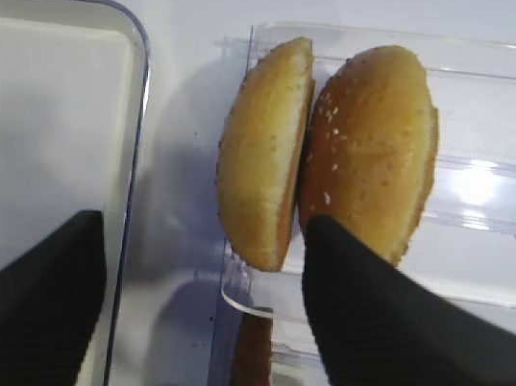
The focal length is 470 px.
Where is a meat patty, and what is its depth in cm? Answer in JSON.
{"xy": [254, 349], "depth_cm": 18.2}
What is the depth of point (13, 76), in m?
0.267
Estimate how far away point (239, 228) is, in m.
0.167
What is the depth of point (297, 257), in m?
0.249
